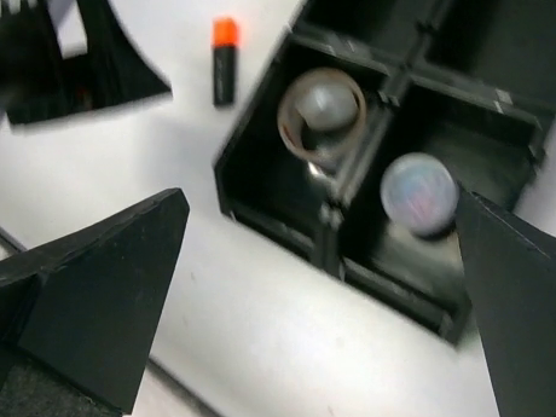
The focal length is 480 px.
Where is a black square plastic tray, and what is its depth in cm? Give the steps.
Location: (462, 24)
Edges: (292, 26), (543, 146)
Apparent size = sqrt((543 - 292)**2 + (146 - 26)**2) = 278 px
Real size ~ 23.3 cm
Depth = focal length * real size / apparent size = 480 * 23.3 / 278 = 40.2 cm
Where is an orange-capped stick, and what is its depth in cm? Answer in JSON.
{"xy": [225, 27], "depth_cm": 53.7}
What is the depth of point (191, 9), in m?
0.585
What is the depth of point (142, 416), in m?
0.441
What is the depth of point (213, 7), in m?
0.574
